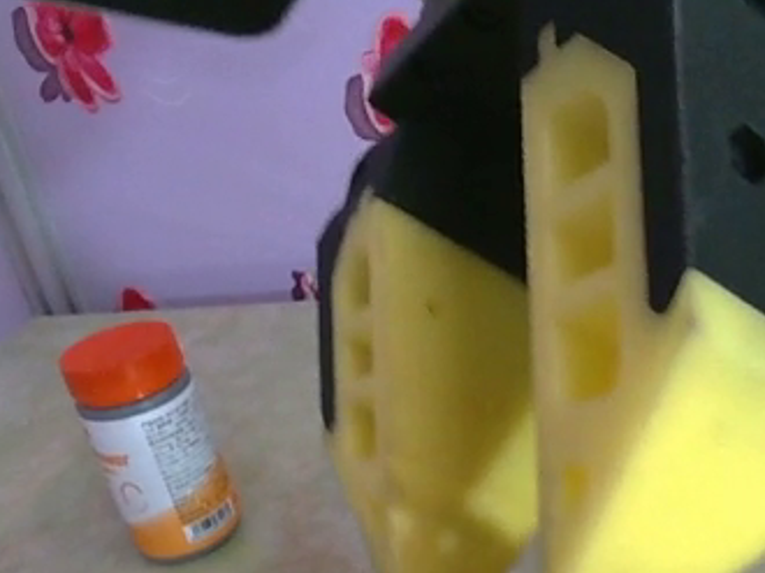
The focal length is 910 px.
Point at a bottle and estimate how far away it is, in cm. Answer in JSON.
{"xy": [126, 379], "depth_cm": 39.8}
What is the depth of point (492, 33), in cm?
13.0
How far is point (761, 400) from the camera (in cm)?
8.7
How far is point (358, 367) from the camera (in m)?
0.145
